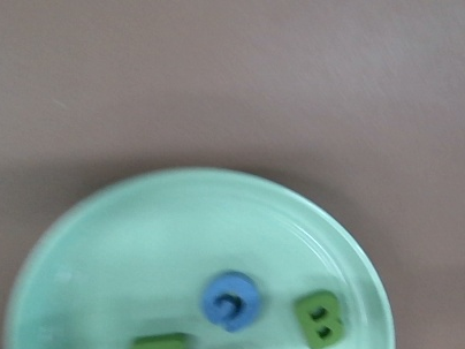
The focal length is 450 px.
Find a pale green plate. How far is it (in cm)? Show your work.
Position in the image: (120, 272)
Endpoints: (7, 324), (391, 324)
Size in the image = 391 − 7 = 384 px
Actual size ≈ 19.4 cm
Depth = focal length × actual size / size in the image = 450 × 19.4 / 384 = 22.7 cm
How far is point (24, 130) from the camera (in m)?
0.230
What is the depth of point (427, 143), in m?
0.240
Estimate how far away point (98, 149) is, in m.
0.233
